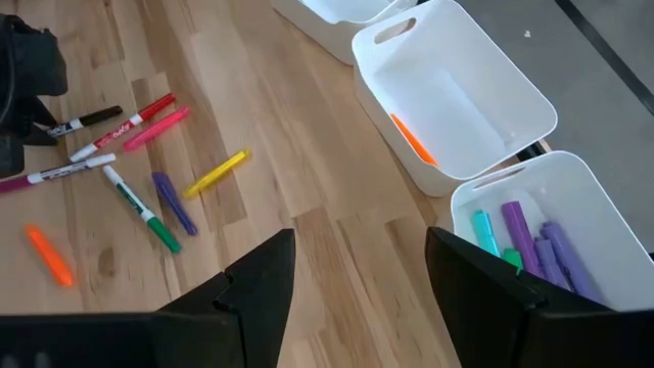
[request] Between the spot at (482,198) and the spot at (629,189), which is nearer the lens?
[reply] The spot at (482,198).
[request] Between the spot at (264,76) and the spot at (581,36), which is nearer the lens?
[reply] The spot at (264,76).
[request] More than 62 centimetres between the camera and the spot at (336,148)? Yes or no?
[reply] No.
[request] Is the spot at (373,169) less than 30 centimetres out from the lens? Yes or no?
[reply] No.
